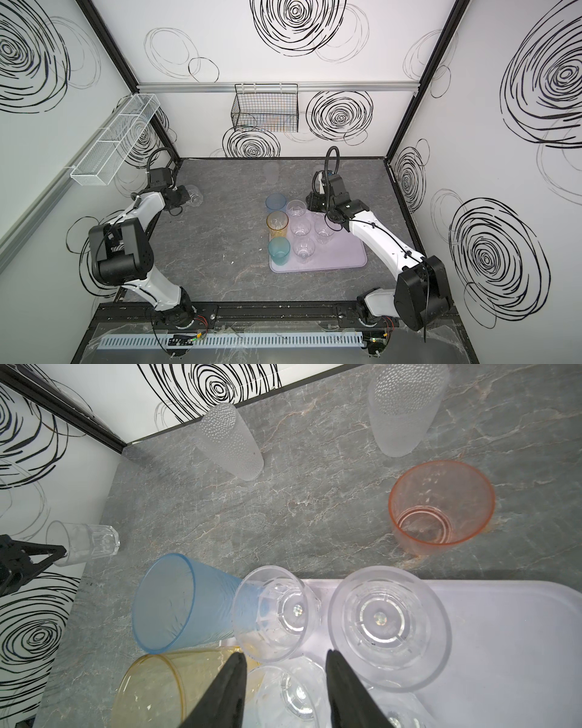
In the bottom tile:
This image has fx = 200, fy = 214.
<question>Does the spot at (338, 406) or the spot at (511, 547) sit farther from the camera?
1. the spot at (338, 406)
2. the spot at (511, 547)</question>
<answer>1</answer>
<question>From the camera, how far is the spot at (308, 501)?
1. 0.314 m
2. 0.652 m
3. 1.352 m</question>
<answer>1</answer>
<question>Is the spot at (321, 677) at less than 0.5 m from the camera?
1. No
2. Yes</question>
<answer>2</answer>
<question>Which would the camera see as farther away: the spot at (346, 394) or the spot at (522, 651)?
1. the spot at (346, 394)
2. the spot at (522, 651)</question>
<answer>1</answer>
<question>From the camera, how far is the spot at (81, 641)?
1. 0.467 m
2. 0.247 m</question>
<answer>1</answer>
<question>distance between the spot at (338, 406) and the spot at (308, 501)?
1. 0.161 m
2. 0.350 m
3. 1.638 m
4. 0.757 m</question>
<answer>1</answer>
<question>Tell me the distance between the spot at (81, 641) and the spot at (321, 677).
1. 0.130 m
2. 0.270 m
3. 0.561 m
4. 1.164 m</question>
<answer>3</answer>
